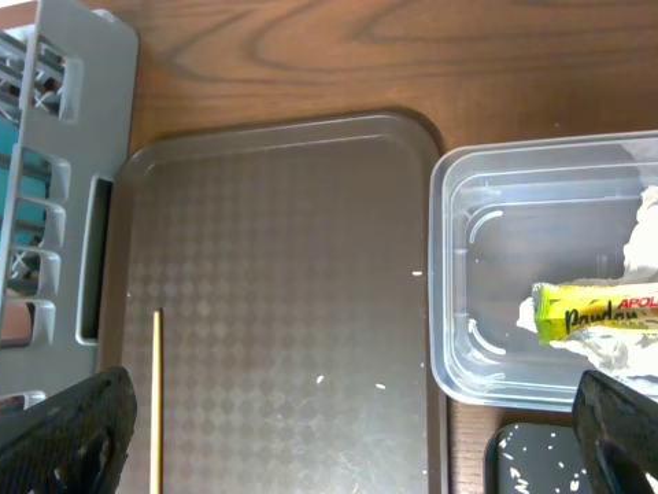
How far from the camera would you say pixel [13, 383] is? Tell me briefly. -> I'd say 33.8 cm.
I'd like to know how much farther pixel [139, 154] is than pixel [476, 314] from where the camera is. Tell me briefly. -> It's 11.8 cm deeper.
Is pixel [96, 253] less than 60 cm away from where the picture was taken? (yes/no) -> Yes
